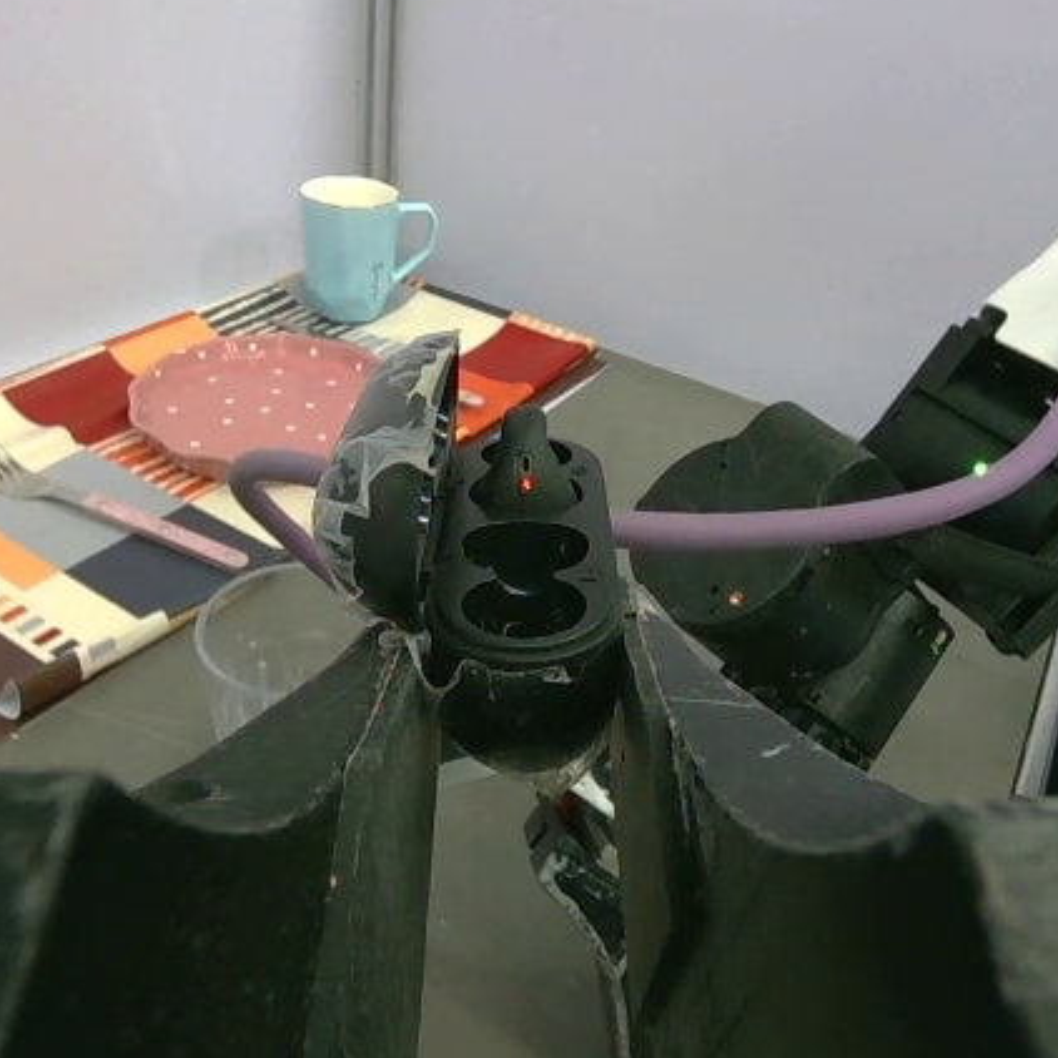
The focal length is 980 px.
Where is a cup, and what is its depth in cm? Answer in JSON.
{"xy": [352, 216], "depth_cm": 81.0}
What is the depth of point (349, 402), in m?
0.734
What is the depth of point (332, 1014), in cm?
6.4
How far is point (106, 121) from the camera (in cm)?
75.3
